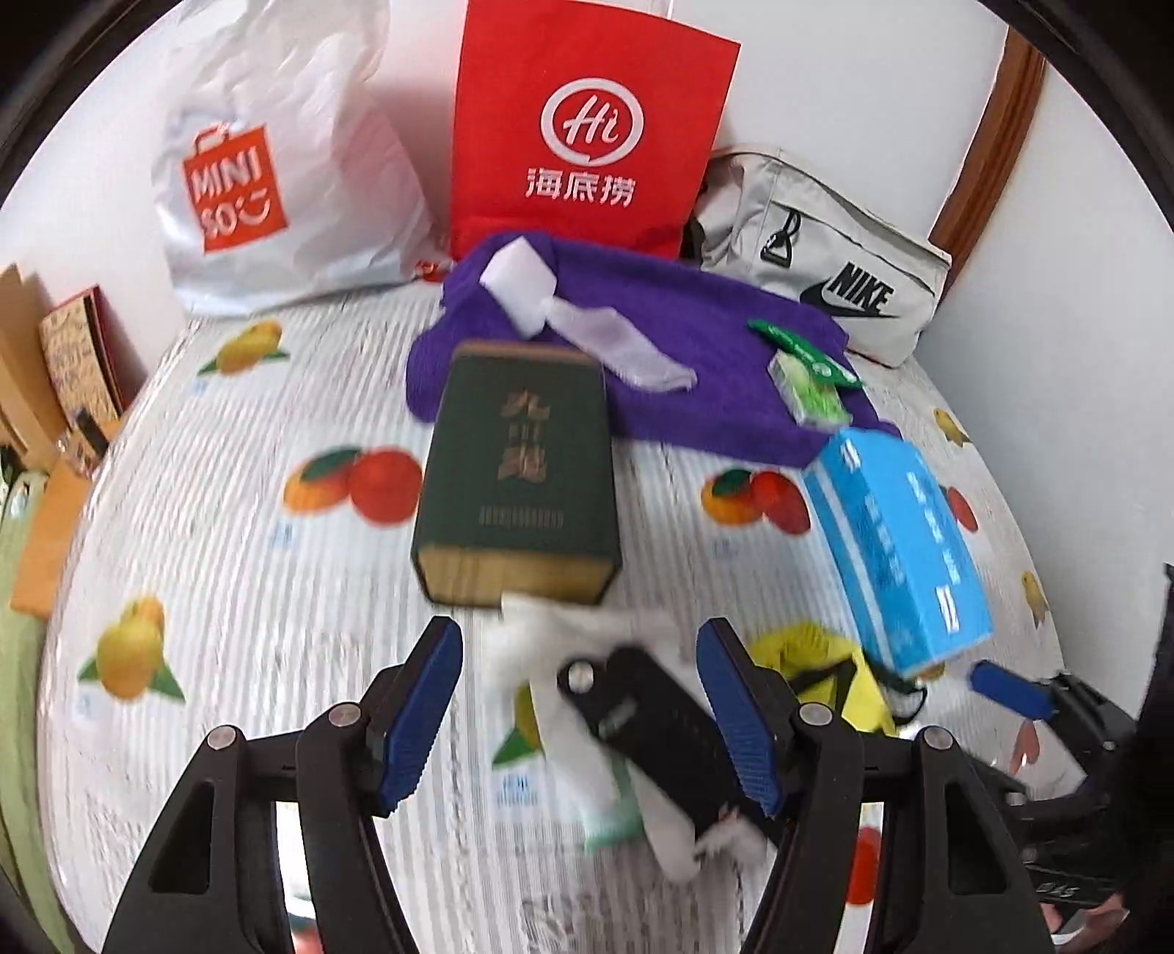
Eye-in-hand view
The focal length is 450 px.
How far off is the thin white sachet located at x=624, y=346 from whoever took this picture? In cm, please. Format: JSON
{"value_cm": 32.1}

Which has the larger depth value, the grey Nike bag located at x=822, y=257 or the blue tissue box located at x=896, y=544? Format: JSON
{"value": "grey Nike bag"}

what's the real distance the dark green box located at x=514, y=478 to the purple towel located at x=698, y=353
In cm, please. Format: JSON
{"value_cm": 24.3}

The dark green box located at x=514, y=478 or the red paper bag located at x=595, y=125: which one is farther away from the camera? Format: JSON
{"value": "red paper bag"}

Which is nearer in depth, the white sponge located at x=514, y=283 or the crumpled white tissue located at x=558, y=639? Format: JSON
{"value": "crumpled white tissue"}

